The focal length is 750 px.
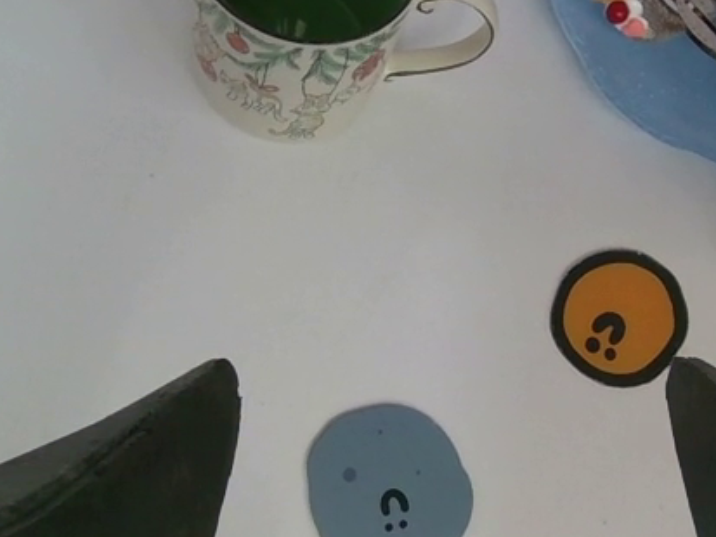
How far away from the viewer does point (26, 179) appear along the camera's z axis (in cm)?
39.2

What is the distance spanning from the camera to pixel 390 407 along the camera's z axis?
0.395m

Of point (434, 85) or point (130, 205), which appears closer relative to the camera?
point (130, 205)

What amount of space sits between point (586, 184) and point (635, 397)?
5.23 inches

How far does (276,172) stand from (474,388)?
0.160 meters

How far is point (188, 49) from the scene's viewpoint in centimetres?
42.3

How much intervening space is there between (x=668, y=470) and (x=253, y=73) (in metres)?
0.313

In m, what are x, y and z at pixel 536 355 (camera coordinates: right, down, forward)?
(0.103, 0.050, 0.416)

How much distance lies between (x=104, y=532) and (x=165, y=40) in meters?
0.367

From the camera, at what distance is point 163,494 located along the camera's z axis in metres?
0.115

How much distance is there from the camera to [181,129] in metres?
0.411

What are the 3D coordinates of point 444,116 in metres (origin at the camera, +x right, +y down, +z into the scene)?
(0.052, -0.090, 0.440)

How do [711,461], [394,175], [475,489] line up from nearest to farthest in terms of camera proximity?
[711,461] < [475,489] < [394,175]

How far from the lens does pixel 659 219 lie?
449 mm

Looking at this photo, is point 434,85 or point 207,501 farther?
point 434,85

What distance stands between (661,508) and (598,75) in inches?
10.39

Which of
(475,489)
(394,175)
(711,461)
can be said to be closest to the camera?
(711,461)

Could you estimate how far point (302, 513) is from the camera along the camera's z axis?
376 millimetres

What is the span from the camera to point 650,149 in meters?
0.460

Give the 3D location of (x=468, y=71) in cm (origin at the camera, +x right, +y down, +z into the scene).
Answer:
(6.8, -11.9, 45.0)

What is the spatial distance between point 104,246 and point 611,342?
28.1 centimetres

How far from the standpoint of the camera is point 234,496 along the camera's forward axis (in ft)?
1.224

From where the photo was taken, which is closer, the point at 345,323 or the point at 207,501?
the point at 207,501
